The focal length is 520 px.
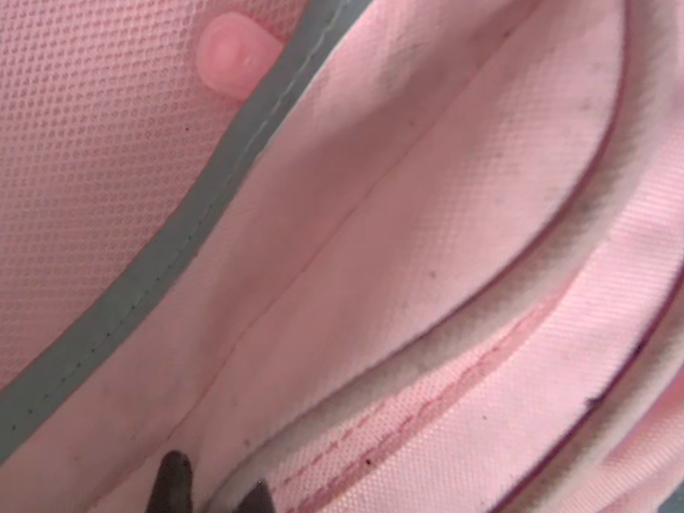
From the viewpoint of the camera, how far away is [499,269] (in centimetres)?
8.3

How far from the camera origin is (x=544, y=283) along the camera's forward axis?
0.083 metres

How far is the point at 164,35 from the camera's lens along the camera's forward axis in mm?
89

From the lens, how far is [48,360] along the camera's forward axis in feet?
0.325

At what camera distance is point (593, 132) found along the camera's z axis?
8.2cm

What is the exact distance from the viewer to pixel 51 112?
89 millimetres

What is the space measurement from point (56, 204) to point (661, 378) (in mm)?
108

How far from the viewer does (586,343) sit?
0.315 ft

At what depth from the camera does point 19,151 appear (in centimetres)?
9.0

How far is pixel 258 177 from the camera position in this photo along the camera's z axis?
0.091 m

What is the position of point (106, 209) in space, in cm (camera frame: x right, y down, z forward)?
(-4.6, -0.8, 9.5)

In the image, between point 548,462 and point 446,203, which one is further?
point 548,462

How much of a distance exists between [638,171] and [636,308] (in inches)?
0.89

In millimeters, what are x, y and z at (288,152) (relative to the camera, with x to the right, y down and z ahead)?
(-10, -17, 89)

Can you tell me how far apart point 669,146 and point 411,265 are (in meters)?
0.041

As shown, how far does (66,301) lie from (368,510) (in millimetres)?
66

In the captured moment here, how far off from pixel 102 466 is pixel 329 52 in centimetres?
8.8

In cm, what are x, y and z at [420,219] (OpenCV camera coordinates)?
(1.0, -0.6, 8.2)

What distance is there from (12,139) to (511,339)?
3.72 inches
